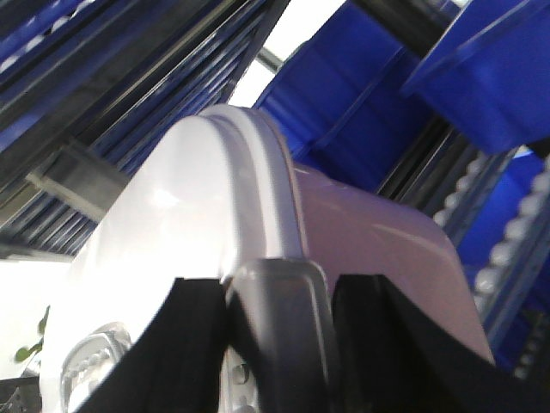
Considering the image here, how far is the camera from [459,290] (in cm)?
20.6

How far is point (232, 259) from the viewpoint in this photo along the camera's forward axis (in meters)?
0.114

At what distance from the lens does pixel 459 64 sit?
51.1 centimetres

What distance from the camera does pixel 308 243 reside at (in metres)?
0.115

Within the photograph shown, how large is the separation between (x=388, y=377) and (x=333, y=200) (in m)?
0.099

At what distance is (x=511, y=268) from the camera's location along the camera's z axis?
18.78 inches

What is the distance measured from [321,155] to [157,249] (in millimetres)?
699

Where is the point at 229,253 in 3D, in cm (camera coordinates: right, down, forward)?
(-1.2, 1.7, 11.7)

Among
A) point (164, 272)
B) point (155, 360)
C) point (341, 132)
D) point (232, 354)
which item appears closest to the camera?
point (155, 360)

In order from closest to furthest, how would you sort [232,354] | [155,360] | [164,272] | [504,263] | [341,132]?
[155,360], [232,354], [164,272], [504,263], [341,132]

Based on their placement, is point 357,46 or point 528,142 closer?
point 528,142

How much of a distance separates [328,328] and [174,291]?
0.037 m

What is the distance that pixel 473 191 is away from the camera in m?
0.636

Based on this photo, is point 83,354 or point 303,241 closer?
point 303,241

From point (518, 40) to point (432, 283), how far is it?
0.367 meters

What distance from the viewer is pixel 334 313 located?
10.1cm

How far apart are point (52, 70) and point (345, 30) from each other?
0.609 meters

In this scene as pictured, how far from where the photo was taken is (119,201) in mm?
220

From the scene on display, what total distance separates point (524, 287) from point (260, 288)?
0.472m

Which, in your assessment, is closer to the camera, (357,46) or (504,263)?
(504,263)

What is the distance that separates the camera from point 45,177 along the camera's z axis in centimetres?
46.0

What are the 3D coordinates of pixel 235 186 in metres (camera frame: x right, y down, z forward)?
(-0.012, -0.002, 0.125)

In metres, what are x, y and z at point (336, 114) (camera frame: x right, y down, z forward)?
(0.123, -0.156, 0.848)
